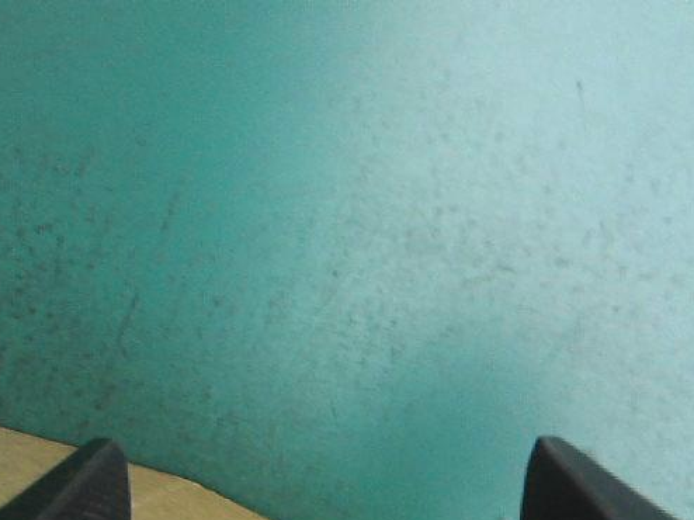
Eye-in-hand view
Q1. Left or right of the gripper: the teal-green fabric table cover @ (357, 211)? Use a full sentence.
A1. From the hand's current position, the teal-green fabric table cover @ (357, 211) is to the right.

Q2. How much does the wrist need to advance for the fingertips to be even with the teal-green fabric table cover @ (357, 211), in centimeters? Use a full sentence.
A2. In the pointing direction, the distance still to close between the jaws and the teal-green fabric table cover @ (357, 211) is 17.4cm.

